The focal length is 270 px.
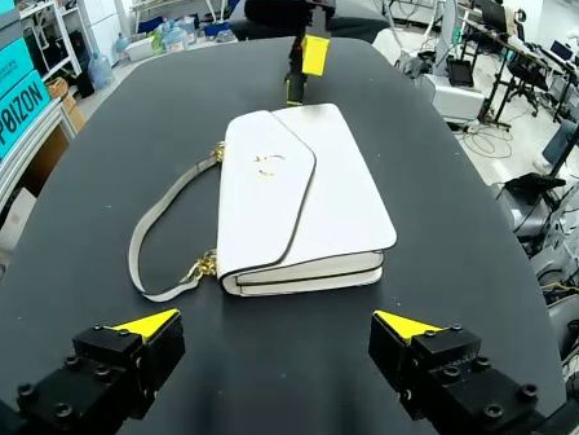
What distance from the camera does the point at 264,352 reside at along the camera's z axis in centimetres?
19.7

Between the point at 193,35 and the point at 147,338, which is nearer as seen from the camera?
the point at 147,338

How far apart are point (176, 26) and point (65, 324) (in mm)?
4170

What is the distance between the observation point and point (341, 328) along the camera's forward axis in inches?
8.18

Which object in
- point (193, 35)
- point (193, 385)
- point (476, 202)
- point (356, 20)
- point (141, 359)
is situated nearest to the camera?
point (141, 359)

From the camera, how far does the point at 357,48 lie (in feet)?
2.013

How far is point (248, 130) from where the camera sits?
28.2 cm

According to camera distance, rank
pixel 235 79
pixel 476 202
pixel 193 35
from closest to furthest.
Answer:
1. pixel 476 202
2. pixel 235 79
3. pixel 193 35

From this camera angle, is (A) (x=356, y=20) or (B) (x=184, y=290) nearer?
(B) (x=184, y=290)

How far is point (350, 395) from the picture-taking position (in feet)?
0.568

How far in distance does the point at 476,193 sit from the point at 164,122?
0.483 metres

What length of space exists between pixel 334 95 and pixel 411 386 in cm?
45.4

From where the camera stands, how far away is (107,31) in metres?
2.748

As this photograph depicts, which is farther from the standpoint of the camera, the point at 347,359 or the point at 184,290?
the point at 184,290

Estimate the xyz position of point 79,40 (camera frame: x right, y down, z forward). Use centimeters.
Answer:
(-275.9, -239.9, 224.9)

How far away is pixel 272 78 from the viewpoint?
0.485 meters

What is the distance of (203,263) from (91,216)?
0.187 metres

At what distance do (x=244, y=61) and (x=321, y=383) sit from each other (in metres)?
0.633

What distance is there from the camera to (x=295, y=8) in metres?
0.271

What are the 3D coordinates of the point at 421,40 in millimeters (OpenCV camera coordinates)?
(2167, -2832, 3353)

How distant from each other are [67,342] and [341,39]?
886 millimetres

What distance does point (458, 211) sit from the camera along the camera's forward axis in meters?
0.278

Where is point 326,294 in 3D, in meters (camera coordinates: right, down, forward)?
(0.032, 0.066, 0.227)
